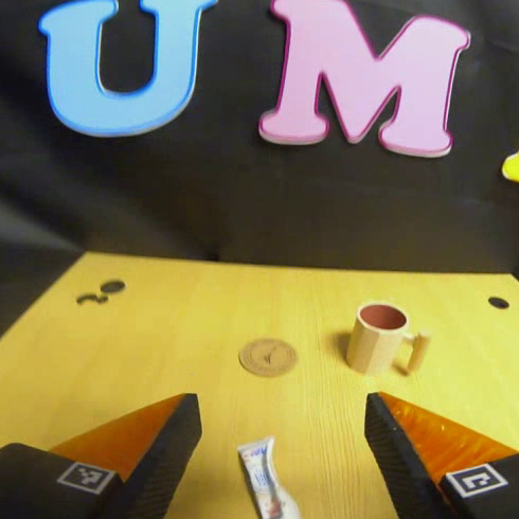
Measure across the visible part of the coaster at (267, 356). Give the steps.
Real span: about 9.0 cm
Opposite edges: (238, 358), (297, 358)
Span in the image = 297 - 238 = 59 px
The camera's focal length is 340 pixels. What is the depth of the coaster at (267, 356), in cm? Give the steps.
Depth = focal length * real span / span in the image = 340 * 9.0 / 59 = 51.9 cm
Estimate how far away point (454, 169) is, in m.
0.59
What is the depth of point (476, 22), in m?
0.41
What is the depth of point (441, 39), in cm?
43.6
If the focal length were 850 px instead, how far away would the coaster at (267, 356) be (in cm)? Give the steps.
Depth = focal length * real span / span in the image = 850 * 9.0 / 59 = 129.7 cm
